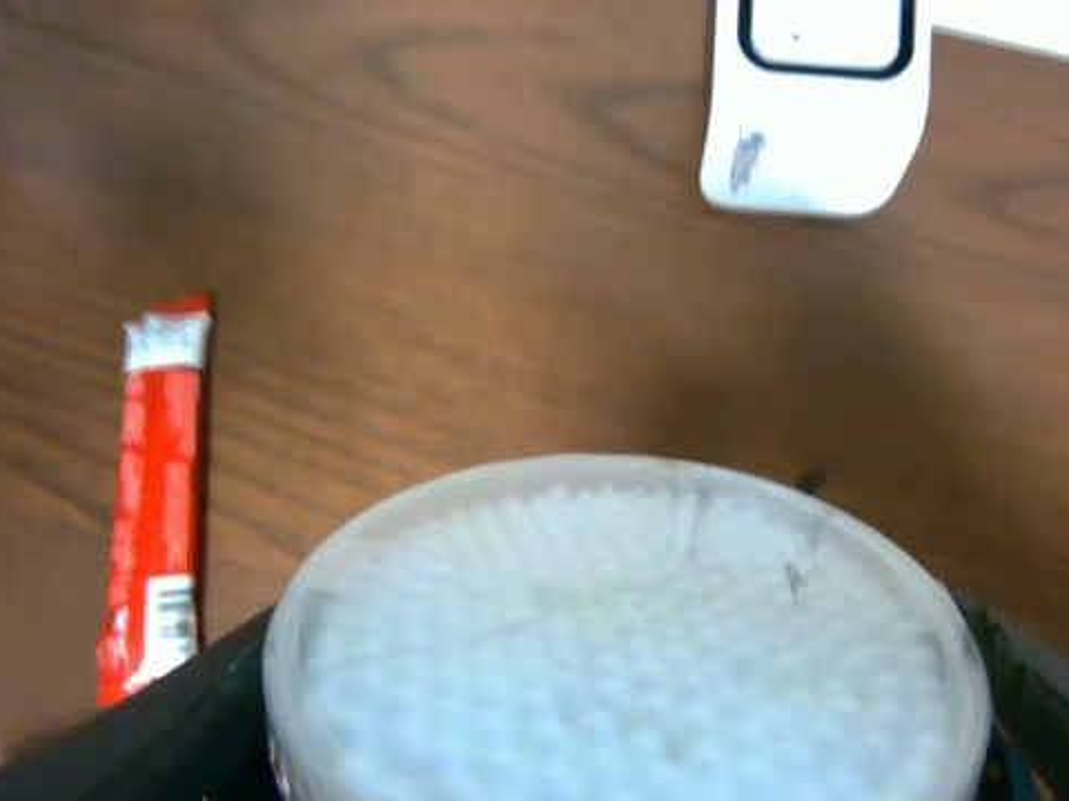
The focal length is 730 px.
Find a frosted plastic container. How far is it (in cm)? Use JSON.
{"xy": [589, 626], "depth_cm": 7.7}
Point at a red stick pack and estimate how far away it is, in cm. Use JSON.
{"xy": [148, 637], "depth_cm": 24.9}
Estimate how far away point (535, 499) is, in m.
0.090
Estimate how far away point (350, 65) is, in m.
0.356
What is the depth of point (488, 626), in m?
0.076
